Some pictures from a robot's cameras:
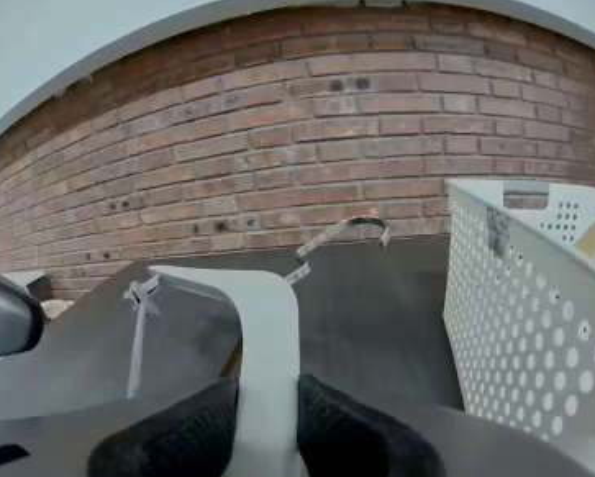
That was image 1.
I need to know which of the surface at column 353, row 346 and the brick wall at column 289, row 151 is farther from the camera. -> the brick wall at column 289, row 151
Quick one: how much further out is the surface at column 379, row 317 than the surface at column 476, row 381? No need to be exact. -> about 20 centimetres
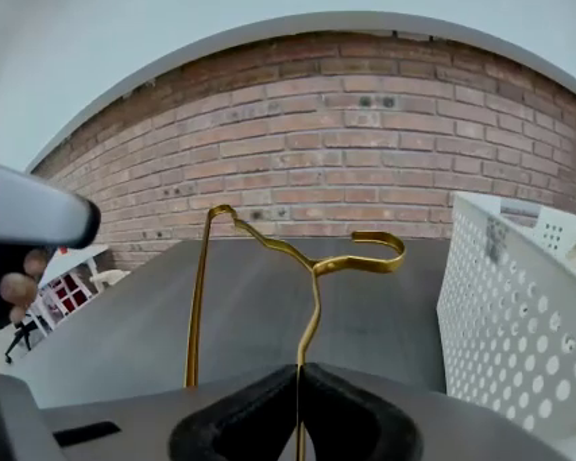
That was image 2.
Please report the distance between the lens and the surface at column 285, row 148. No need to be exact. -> about 67 centimetres
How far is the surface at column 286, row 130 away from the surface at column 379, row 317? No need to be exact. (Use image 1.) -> about 53 centimetres
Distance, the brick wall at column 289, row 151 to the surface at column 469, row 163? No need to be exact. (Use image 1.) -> about 54 centimetres
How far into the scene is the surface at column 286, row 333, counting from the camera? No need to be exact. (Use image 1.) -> about 13 centimetres
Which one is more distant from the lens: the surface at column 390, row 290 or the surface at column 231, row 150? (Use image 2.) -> the surface at column 231, row 150
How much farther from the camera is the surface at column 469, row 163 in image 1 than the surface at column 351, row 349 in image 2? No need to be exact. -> 41 centimetres
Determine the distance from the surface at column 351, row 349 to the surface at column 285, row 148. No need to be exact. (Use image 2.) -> about 62 centimetres
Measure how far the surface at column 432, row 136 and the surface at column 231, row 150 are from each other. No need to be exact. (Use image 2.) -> about 67 centimetres
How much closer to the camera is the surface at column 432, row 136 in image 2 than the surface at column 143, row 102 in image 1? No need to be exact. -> 9 centimetres
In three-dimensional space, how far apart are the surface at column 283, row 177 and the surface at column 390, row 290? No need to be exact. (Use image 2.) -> about 50 centimetres
